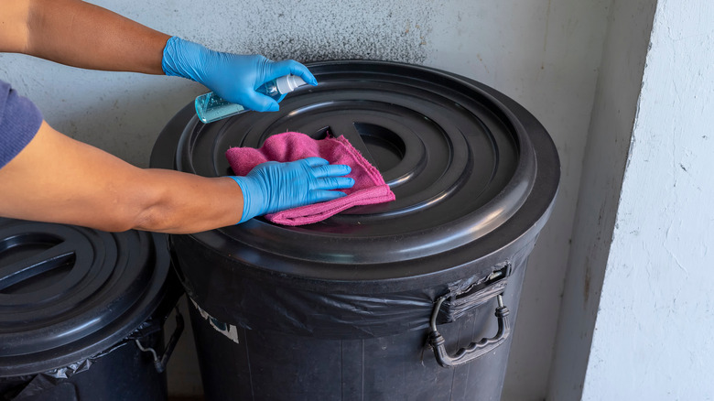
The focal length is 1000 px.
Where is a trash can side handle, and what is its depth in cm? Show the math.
Pixel: (473, 346)
Opposite edges: (434, 349), (510, 325)
Apparent size = √((510 - 434)² + (349 - 325)²) = 80 px
Actual size ≈ 10.3 cm
Distance from the camera = focal length × actual size / apparent size = 1000 × 10.3 / 80 = 128.8 cm
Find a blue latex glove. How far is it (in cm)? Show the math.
Pixel: (229, 71)
Opposite edges: (163, 59), (315, 84)
Apparent size = √((315 - 163)² + (84 - 59)²) = 154 px
Actual size ≈ 21.0 cm
Distance from the camera = focal length × actual size / apparent size = 1000 × 21.0 / 154 = 136.4 cm
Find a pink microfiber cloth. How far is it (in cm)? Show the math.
Pixel: (316, 148)
Opposite edges: (228, 150), (393, 194)
Apparent size = √((393 - 228)² + (194 - 150)²) = 171 px
Actual size ≈ 22.7 cm
Distance from the camera = focal length × actual size / apparent size = 1000 × 22.7 / 171 = 132.7 cm
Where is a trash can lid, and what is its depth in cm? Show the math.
Pixel: (415, 151)
Opposite edges: (154, 165), (557, 170)
Apparent size = √((557 - 154)² + (170 - 165)²) = 403 px
Actual size ≈ 55.1 cm
Distance from the camera = focal length × actual size / apparent size = 1000 × 55.1 / 403 = 136.7 cm
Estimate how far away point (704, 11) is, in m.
1.308
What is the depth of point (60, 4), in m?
1.342
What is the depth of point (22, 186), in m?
1.074
